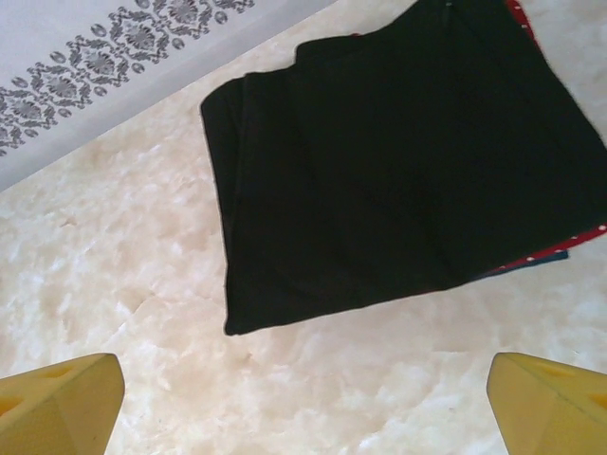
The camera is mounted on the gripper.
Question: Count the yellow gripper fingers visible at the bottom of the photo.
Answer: Two fingers.

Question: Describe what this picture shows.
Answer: A gripper's two yellow fingers are seen above a mottled cream surface with a pile of cloth on it and a white cloth with a grey floral pattern at the upper left.

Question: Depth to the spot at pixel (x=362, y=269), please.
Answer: Somewhere near 0.222m.

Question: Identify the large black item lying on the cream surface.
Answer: It is a piece of black fabric, possibly a folded garment.

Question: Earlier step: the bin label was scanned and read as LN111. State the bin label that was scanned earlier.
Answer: The scanned bin label was LN111.

